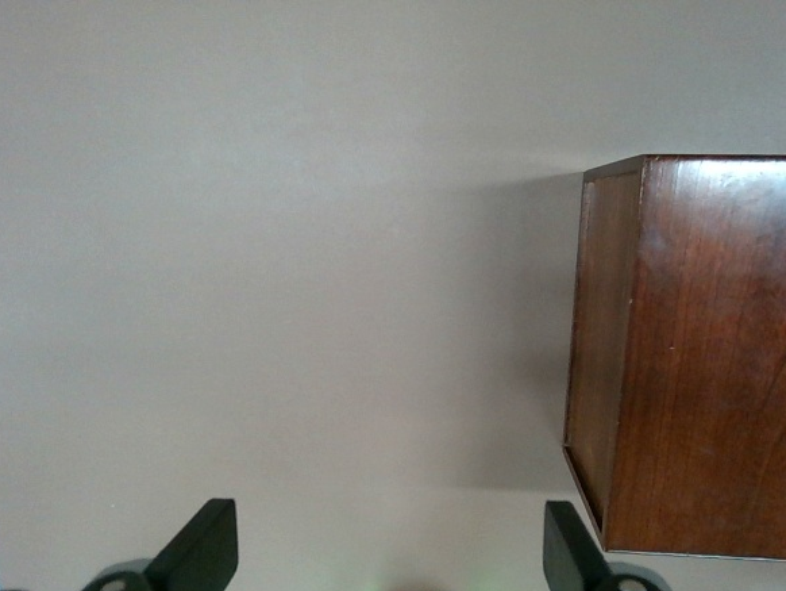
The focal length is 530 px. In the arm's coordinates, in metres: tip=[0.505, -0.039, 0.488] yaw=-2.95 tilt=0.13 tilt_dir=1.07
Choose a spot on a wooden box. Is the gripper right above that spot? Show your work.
Wooden box: at (708, 418)
Spot straight below the gripper: (448, 304)
Gap right in the picture ≈ 0.225 m
Gap up in the picture ≈ -0.067 m
Picture right, in the arm's axes = (cos(yaw), sin(yaw)) = (cos(-2.95), sin(-2.95)) = (-0.982, -0.190)
Picture up, in the arm's axes = (-sin(yaw), cos(yaw)) = (0.190, -0.982)
Move = gap right * picture right + gap up * picture up = 0.225 * (-0.982, -0.190) + (-0.067) * (0.190, -0.982) = (-0.234, 0.023) m
New position = tip + move = (0.505, -0.039) + (-0.234, 0.023) = (0.271, -0.016) m
Distance to move = sqrt((-0.234)^2 + 0.023^2) = 0.235 m
Lined up (within 0.02 m)? 0.235 >= 0.02, so no
